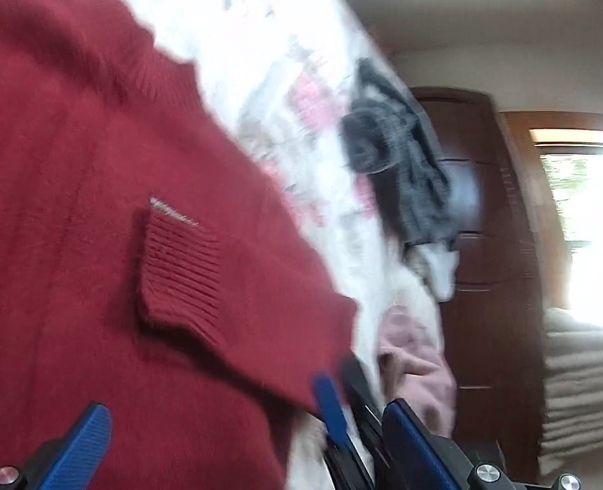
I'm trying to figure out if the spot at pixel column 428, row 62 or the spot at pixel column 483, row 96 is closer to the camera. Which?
the spot at pixel column 483, row 96
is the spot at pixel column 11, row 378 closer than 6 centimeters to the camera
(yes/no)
no
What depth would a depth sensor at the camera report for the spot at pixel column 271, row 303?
approximately 27.6 centimeters
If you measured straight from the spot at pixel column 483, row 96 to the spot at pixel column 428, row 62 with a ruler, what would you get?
approximately 39.1 centimeters
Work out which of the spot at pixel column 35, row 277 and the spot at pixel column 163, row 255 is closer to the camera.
the spot at pixel column 35, row 277
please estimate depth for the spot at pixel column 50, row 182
approximately 12.4 centimeters
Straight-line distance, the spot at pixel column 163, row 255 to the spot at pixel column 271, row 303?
approximately 11.4 centimeters
